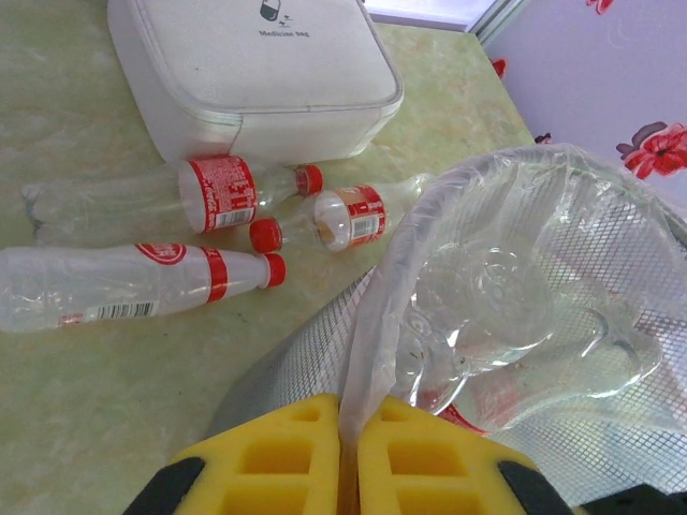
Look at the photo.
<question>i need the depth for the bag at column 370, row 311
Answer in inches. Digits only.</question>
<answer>3.7</answer>
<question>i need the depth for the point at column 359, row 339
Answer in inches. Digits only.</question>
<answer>3.5</answer>
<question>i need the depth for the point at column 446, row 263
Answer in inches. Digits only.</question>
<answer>7.3</answer>
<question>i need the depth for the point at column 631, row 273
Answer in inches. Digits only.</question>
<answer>7.1</answer>
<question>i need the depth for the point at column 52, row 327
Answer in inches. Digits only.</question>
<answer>10.9</answer>
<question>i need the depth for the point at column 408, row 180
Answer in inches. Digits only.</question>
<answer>20.8</answer>
